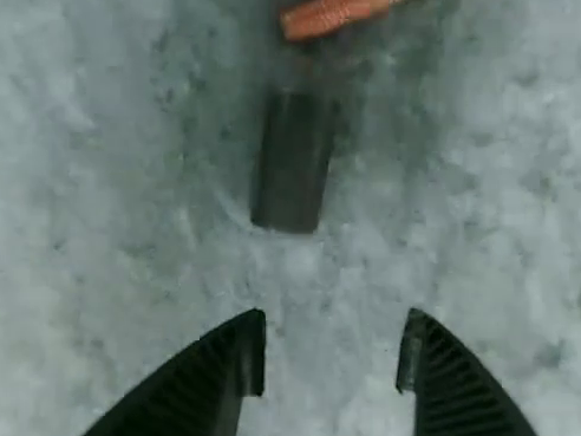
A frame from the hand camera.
Q: What's the distance from my viewpoint to the spot at column 428, row 1? Tell me briefly.
A: 0.136 meters from the camera.
Q: farther from camera: the spot at column 198, row 385 or the grey table at column 58, row 179? Tell me briefly.
A: The grey table at column 58, row 179, it's more distant.
Q: Can you tell how far the black sleeve at column 294, row 160 is from the camera? Tell me briefly.
A: I'd say 0.131 meters.
